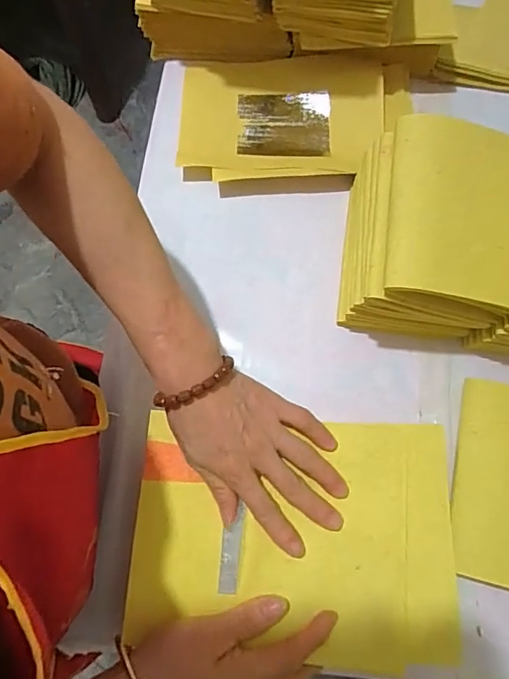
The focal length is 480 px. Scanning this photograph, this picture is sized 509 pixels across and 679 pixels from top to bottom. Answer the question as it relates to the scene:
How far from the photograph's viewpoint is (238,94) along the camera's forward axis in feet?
1.812

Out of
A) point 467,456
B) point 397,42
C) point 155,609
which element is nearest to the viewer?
point 155,609

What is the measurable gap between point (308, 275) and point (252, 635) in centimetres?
31.2

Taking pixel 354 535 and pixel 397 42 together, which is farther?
pixel 397 42

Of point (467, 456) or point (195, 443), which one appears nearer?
point (195, 443)

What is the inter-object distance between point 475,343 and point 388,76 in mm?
352

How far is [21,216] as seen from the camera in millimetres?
1568

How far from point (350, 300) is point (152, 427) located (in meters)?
0.200

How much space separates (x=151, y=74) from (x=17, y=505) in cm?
180.6

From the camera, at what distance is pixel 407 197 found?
1.246ft

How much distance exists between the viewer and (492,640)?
38.7cm

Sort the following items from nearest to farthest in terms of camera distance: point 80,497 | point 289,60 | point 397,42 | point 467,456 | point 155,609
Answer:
1. point 80,497
2. point 155,609
3. point 467,456
4. point 397,42
5. point 289,60

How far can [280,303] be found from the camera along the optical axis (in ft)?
1.588

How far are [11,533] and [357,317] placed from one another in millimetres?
317

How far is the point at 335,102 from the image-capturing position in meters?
0.541

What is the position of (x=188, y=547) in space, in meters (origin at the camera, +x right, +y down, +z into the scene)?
(-0.048, 0.152, 0.363)

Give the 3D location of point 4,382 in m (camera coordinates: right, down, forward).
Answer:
(-0.108, 0.018, 0.215)

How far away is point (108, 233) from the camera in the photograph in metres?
0.318

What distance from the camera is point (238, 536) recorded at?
1.197ft

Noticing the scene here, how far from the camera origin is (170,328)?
0.333m

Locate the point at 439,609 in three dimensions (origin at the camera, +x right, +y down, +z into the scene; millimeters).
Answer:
(127, 184, 334)

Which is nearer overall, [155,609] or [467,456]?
[155,609]

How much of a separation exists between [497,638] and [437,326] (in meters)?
0.255
